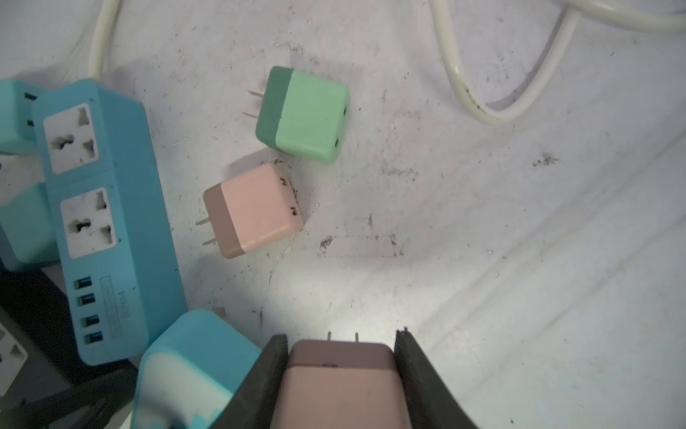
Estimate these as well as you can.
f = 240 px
1. Should a gripper that must stay clear of the socket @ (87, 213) avoid moving right from the plug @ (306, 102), as seen by the camera?
no
2. If the photo were rotated a quarter turn clockwise, would the socket end up nearer the bottom or top?
top
